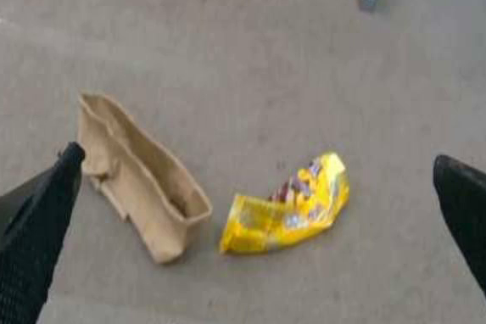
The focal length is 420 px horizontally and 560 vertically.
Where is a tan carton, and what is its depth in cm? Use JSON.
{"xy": [140, 183], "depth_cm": 48.9}
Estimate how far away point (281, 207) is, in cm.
49.5
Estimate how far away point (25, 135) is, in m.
0.574
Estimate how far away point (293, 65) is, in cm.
77.0
